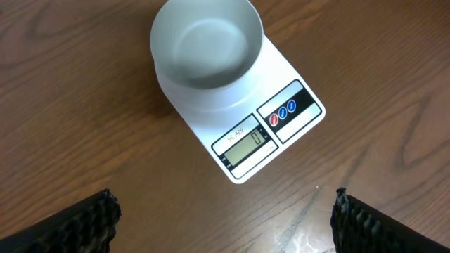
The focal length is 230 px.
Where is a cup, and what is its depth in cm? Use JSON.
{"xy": [207, 36], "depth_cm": 28.3}
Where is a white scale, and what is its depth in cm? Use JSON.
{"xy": [247, 118], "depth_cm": 28.6}
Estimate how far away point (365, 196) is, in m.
0.287
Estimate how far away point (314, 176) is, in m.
0.293
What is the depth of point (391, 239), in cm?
6.6
